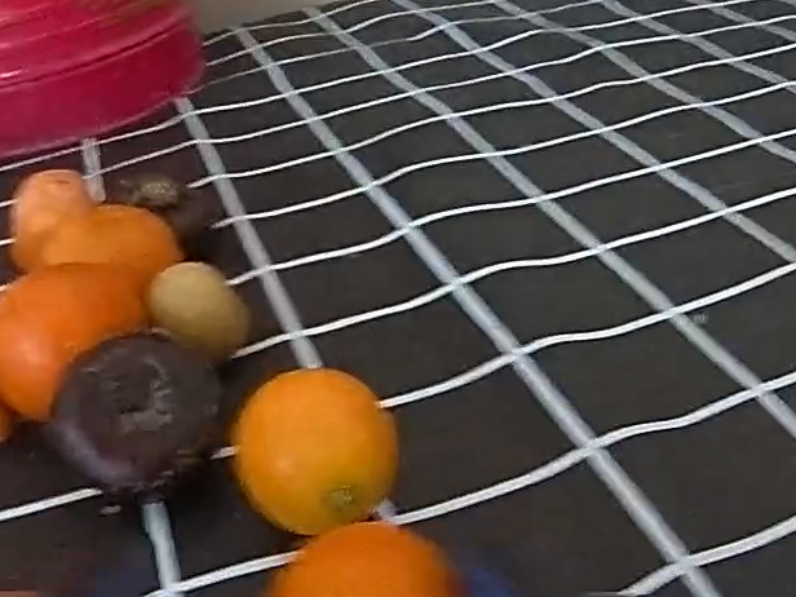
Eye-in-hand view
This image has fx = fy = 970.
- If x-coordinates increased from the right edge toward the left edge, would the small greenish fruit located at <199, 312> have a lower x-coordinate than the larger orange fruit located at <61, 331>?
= yes
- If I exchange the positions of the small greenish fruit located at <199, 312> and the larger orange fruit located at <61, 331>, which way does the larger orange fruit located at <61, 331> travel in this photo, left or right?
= right
